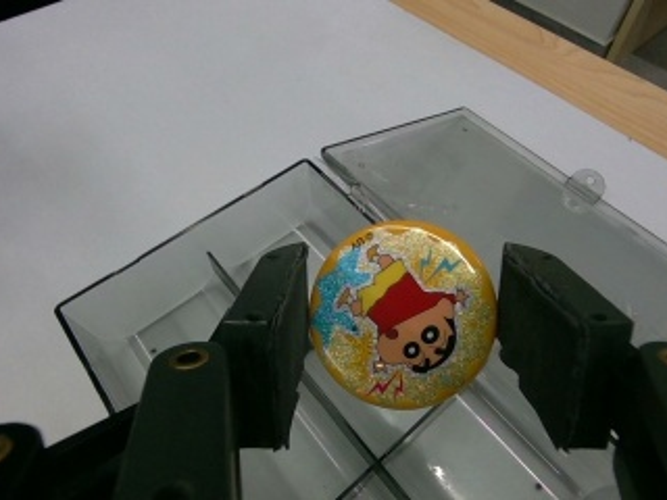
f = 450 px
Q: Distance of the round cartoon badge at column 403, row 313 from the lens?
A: 88mm
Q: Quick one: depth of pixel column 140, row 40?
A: 354mm
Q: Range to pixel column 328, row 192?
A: 213mm
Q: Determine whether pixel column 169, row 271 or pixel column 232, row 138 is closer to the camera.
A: pixel column 169, row 271
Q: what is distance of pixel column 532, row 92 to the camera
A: 299mm
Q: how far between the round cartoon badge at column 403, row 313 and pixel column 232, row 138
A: 231mm
